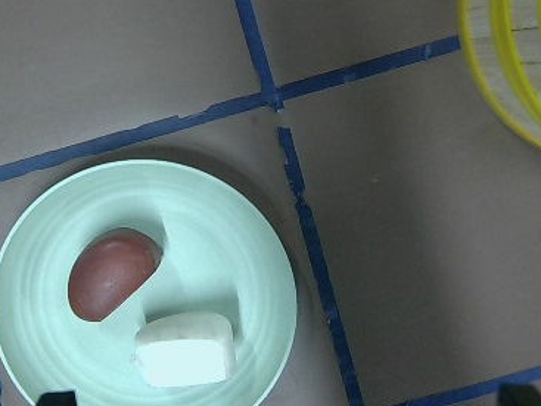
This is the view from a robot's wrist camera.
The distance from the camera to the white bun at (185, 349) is 435 millimetres.
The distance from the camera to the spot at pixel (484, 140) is 467 millimetres.
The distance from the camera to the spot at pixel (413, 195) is 472 millimetres.
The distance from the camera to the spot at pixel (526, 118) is 409 millimetres.
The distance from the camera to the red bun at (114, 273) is 424 millimetres.
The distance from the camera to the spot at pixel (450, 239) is 480 millimetres.
